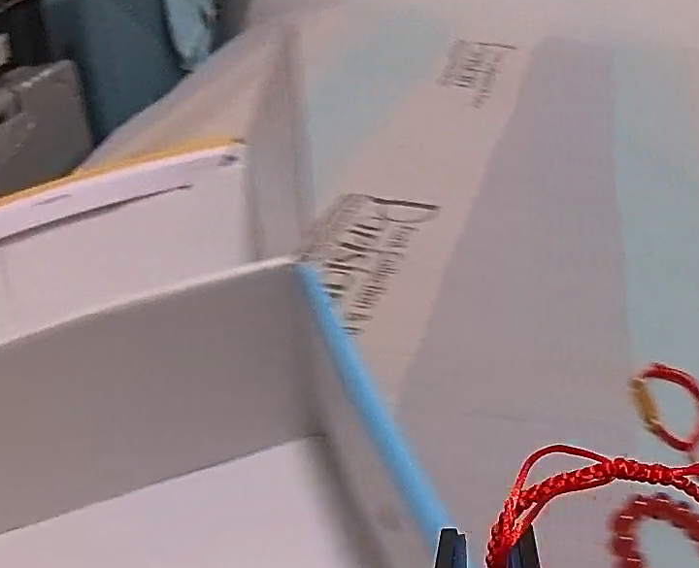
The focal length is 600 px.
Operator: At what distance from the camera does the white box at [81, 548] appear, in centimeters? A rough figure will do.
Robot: 29
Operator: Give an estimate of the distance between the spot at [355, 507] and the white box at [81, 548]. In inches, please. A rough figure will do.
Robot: 6
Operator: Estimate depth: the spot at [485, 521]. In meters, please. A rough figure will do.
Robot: 0.29
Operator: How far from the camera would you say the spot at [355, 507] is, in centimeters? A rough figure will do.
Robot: 30
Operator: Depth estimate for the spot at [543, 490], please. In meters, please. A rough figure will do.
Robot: 0.11
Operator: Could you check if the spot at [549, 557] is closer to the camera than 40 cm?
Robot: Yes
